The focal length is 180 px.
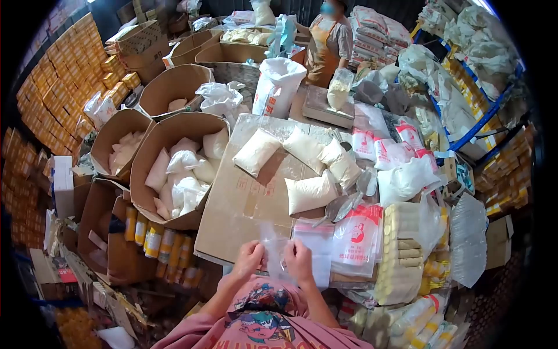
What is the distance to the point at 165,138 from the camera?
3.985ft

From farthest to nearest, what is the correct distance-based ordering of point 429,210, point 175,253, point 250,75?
point 250,75 > point 175,253 > point 429,210

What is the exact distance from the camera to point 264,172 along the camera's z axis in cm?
96.5

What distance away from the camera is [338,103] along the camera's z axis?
3.405 ft

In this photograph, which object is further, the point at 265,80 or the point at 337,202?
the point at 265,80

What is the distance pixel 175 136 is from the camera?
1326mm

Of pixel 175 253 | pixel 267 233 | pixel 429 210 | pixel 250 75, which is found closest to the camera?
pixel 267 233

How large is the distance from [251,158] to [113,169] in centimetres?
161.7

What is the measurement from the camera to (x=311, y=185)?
0.880 m

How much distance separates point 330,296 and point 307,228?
761 millimetres

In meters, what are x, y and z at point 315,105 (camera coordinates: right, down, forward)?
(0.284, -0.431, 1.081)

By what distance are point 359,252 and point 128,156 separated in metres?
2.161

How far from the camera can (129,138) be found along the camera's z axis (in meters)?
1.482

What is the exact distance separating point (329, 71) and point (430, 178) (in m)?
1.222

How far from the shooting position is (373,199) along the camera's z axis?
0.934 meters

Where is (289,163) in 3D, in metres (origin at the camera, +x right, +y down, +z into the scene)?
(0.097, -0.048, 1.001)

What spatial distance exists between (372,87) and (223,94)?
1606 millimetres

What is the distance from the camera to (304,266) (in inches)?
14.57

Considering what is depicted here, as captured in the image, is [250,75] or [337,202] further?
[250,75]

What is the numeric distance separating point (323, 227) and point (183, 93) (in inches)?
81.10

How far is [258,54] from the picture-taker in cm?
190.3

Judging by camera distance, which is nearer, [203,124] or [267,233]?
[267,233]

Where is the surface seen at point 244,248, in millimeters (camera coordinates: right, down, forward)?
(-68, 190, 412)
